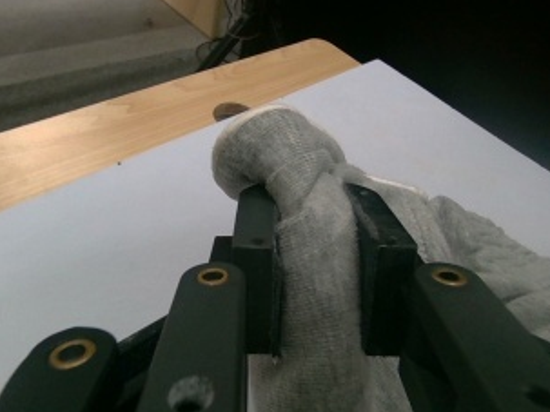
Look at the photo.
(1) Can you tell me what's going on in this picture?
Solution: A black two-jawed gripper is pinching a bunched-up piece of grey fabric above a white surface on a wooden table.
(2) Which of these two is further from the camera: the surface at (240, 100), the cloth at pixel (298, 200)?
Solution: The surface at (240, 100)
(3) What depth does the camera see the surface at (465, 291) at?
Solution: 0.070 metres
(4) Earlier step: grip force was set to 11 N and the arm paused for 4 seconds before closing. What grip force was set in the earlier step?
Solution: The grip force was set to 11 N.
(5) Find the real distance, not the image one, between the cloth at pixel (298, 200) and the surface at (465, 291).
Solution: 0.040 metres
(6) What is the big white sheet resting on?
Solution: The white sheet is lying on a light wooden tabletop.
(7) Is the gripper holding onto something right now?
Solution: Yes, it is.
